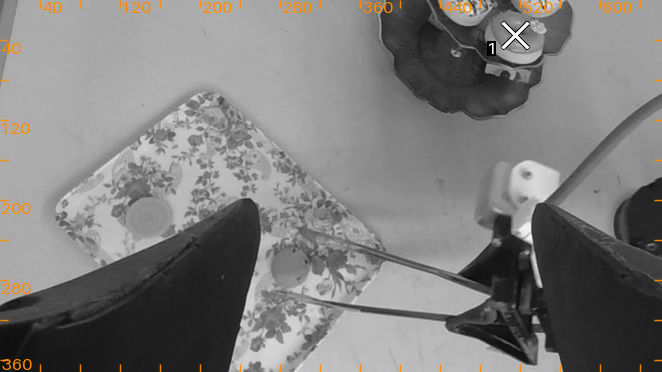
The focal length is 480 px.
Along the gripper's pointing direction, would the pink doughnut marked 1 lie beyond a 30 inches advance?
No
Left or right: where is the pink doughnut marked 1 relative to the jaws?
Right
